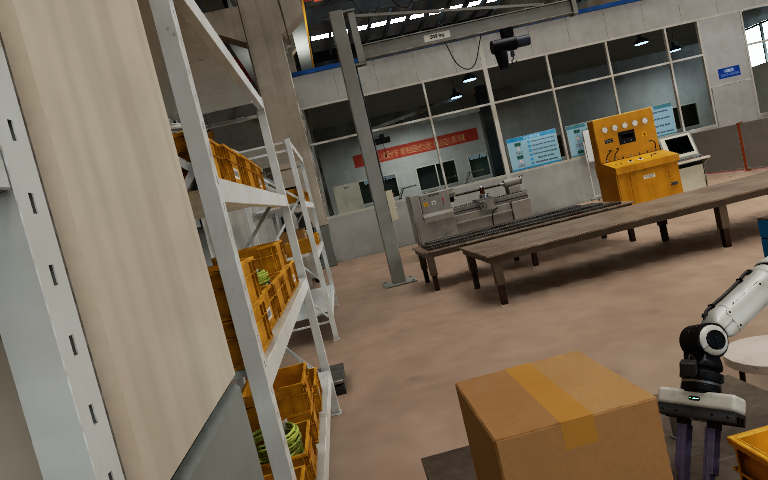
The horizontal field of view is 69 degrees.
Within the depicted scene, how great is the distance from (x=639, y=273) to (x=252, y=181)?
439.4 cm

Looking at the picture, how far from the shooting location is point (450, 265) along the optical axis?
9057 mm

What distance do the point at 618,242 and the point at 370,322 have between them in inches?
143.53

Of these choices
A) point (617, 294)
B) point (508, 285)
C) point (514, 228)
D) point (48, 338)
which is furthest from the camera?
point (514, 228)

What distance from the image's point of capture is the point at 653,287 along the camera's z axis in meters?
4.91

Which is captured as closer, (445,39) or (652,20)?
(445,39)

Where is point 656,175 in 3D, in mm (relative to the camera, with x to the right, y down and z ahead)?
(4552, -1077, 9362)

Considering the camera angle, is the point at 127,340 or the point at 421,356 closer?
the point at 127,340

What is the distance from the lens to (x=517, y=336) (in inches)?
174.64

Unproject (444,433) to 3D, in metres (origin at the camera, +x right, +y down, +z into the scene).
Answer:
(0.326, 1.044, 3.025)

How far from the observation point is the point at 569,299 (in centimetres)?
518.3

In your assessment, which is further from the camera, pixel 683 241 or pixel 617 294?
pixel 683 241

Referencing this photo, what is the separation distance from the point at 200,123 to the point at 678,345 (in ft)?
10.48

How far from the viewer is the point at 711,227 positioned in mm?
7014

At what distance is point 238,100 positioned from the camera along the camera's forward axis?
11.059 ft

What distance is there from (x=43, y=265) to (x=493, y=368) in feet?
11.70

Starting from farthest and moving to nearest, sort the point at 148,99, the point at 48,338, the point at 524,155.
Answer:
the point at 524,155
the point at 148,99
the point at 48,338

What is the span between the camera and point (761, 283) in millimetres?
1040

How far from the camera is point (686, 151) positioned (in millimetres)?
9867

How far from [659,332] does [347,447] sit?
2.22 m

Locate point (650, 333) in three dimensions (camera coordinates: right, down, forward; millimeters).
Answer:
(1805, 633, 3796)

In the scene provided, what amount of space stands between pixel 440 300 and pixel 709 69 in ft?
40.18

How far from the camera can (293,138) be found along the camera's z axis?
1316.6cm
